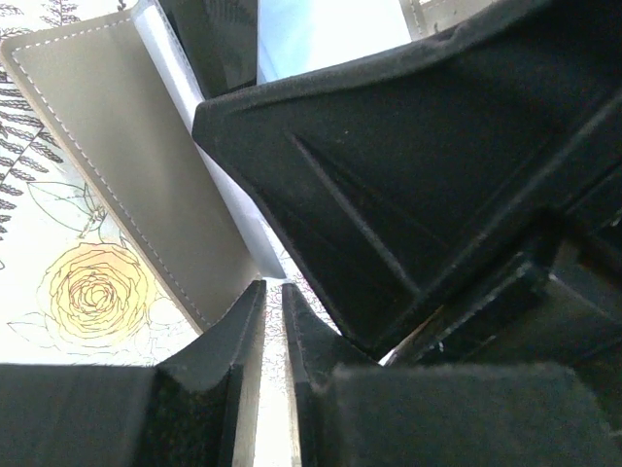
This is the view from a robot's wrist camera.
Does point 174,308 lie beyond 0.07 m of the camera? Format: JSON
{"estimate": true}

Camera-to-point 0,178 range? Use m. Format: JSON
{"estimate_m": 0.123}

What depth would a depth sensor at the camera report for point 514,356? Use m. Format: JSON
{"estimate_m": 0.061}

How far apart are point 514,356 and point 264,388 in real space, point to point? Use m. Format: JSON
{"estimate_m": 0.150}

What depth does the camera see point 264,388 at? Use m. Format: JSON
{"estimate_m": 0.192}

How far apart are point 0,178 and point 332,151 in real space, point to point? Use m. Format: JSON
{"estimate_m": 0.107}

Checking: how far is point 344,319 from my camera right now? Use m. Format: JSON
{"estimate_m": 0.094}

